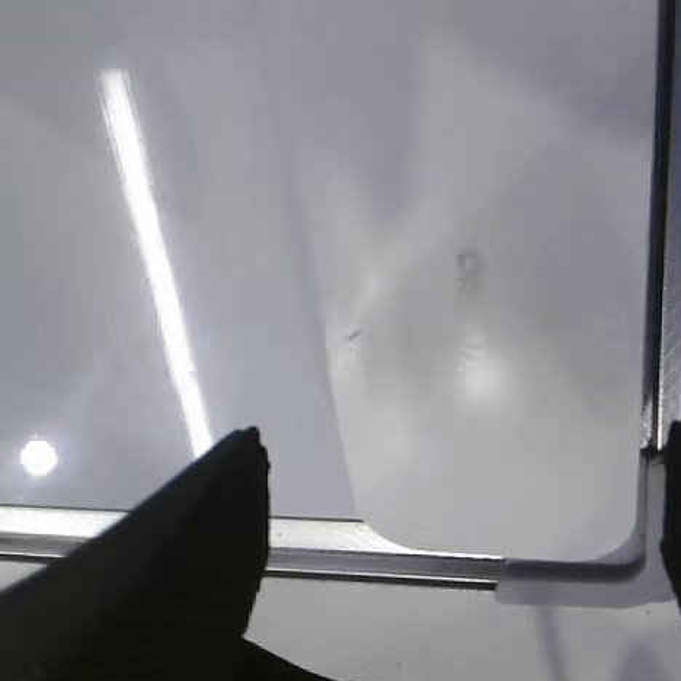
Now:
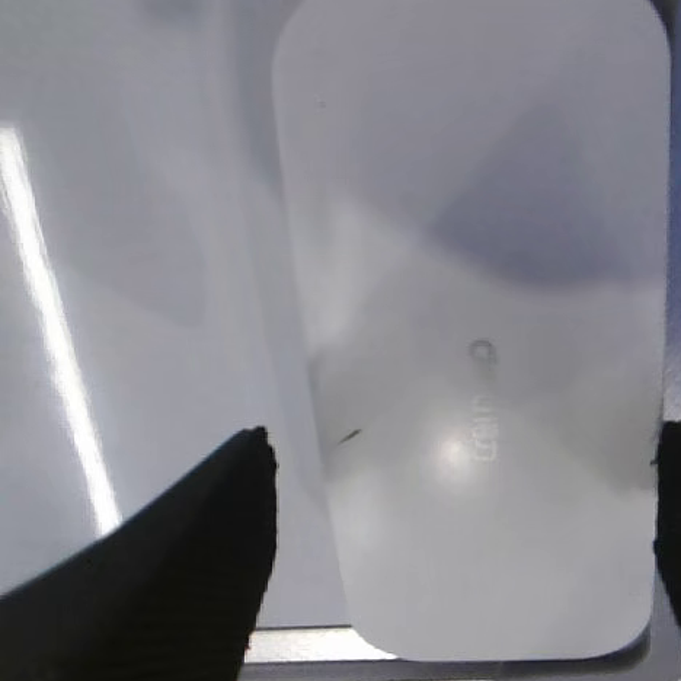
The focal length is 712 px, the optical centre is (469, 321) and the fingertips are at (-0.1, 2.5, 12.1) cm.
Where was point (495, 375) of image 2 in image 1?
[483, 287]
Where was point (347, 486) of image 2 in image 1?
[352, 384]
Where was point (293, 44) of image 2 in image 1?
out of view
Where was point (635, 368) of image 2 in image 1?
[620, 295]
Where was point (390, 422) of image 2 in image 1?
[390, 328]
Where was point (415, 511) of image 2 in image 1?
[414, 413]
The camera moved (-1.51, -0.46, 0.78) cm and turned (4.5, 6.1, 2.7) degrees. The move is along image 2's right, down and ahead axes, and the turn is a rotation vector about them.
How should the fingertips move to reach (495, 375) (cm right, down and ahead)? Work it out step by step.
Same point in image 1: (483, 287)
Lens distortion: small
With the camera's turn undone = (483, 287) rotated by (-4.5, -6.1, -2.7) degrees = (407, 344)
Parallax in x = 407 - 495 = -88 px
Pixels from centre = 407 - 469 = -62 px
Depth = (focal length × move right - pixels from centre × move ahead) / parallax = (712 × (-1.51) - (-62) × 0.78) / (-88) = (-1075.12 - (-48.36)) / (-88) = -1026.76 / (-88) = 11.7 cm
Right of the camera = (x - centre x) × depth / focal length = (495 - 469) × 11.7 / 712 = 0.4 cm
Down from the camera = (y - centre y) × depth / focal length = (375 - 321) × 11.7 / 712 = 0.9 cm
Offset = (right, down, depth) - fingertips = (0.4, 0.9, 11.7) - (-0.1, 2.5, 12.1) = (0.5, -1.6, -0.4) cm
Between the fingers? maybe
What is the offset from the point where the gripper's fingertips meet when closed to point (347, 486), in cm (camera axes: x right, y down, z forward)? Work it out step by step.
Same point in image 1: (352, 384)
Lens distortion: small
With the camera's turn undone = (352, 384) rotated by (-4.5, -6.1, -2.7) degrees = (275, 451)
Parallax in x = 275 - 347 = -72 px
Pixels from centre = 275 - 469 = -194 px
Depth = (focal length × move right - pixels from centre × move ahead) / parallax = (712 × (-1.51) - (-194) × 0.78) / (-72) = (-1075.12 - (-151.32)) / (-72) = -923.8 / (-72) = 12.8 cm
Right of the camera = (x - centre x) × depth / focal length = (347 - 469) × 12.8 / 712 = -2.2 cm
Down from the camera = (y - centre y) × depth / focal length = (486 - 321) × 12.8 / 712 = 3.0 cm
Offset = (right, down, depth) - fingertips = (-2.2, 3.0, 12.8) - (-0.1, 2.5, 12.1) = (-2.1, 0.5, 0.7) cm
Between the fingers? maybe
